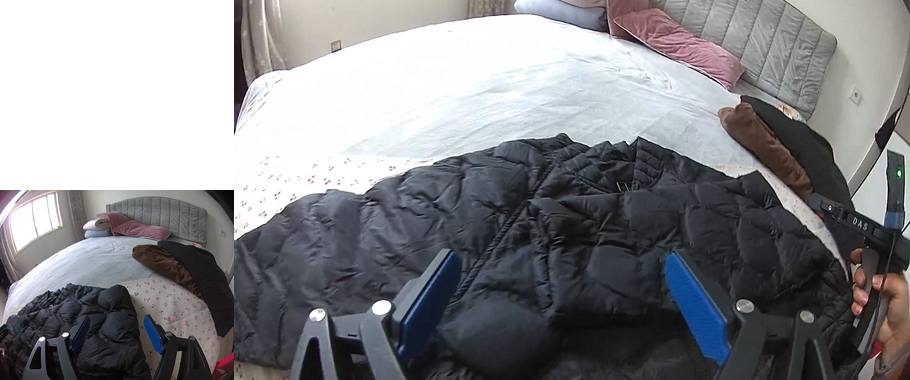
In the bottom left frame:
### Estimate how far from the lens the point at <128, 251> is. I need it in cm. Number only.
54.4

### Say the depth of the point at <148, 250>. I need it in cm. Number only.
33.1

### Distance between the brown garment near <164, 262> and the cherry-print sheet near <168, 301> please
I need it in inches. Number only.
5.8

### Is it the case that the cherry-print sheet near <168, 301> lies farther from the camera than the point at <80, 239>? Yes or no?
no

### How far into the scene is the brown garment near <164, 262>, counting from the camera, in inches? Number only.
11.2

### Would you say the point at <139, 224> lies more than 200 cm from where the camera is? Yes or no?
no

